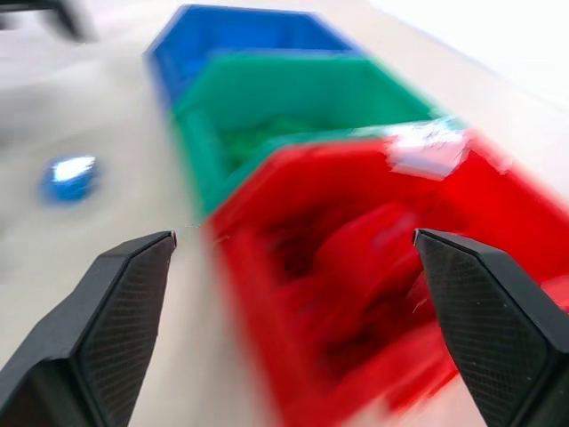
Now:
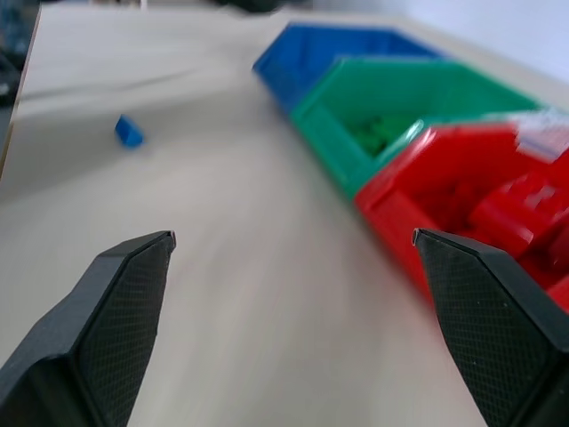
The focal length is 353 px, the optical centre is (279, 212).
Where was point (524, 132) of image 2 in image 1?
[400, 150]
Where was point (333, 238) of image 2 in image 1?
[185, 270]
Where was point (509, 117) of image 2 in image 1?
[389, 132]
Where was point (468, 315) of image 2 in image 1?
on the gripper
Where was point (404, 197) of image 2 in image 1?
[247, 230]
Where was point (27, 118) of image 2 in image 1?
out of view
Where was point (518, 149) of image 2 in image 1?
[396, 168]
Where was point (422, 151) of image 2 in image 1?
[269, 177]
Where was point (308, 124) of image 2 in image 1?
[181, 130]
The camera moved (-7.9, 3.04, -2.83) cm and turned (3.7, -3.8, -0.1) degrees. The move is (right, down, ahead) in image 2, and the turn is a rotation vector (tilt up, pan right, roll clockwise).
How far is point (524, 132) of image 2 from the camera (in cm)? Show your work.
Same point in image 1: (400, 150)
Lens distortion: small
With the camera's turn undone = (400, 150) rotated by (-3.7, 3.8, 0.1) degrees = (426, 172)
Shift in x = 426 - 524 = -98 px
Pixels from centre = 426 - 279 = 147 px
Depth = (focal length * move right - pixels from centre * move ahead) / shift = (353 * (-7.9) - 147 * (-2.83)) / (-98) = (-2788.7 - (-416.01)) / (-98) = -2372.69 / (-98) = 24.2 cm
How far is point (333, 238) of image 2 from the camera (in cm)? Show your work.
Same point in image 1: (185, 270)
Lens distortion: small
With the camera's turn undone = (185, 270) rotated by (-3.7, 3.8, 0.1) degrees = (209, 292)
Shift in x = 209 - 333 = -124 px
Pixels from centre = 209 - 279 = -70 px
Depth = (focal length * move right - pixels from centre * move ahead) / shift = (353 * (-7.9) - (-70) * (-2.83)) / (-124) = (-2788.7 - 198.1) / (-124) = -2986.8 / (-124) = 24.1 cm
